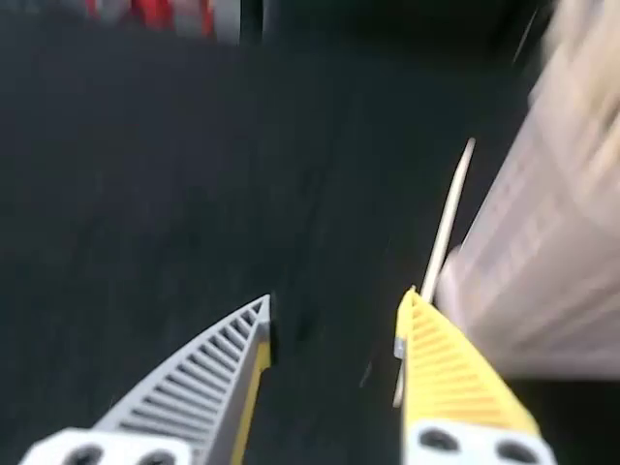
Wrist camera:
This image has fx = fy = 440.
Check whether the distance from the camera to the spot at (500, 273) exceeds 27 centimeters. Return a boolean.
false

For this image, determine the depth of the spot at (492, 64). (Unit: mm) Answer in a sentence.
In camera coordinates, the spot at (492, 64) has a depth of 364 millimeters.

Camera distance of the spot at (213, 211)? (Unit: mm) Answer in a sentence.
The camera is separated from the spot at (213, 211) by 299 millimeters.

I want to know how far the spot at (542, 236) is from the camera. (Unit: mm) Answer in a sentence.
The distance between the lens and the spot at (542, 236) is 164 millimeters.

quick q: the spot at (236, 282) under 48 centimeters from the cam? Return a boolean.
true

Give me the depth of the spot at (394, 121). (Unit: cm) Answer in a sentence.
The estimated depth of the spot at (394, 121) from the camera is 33.5 centimeters.

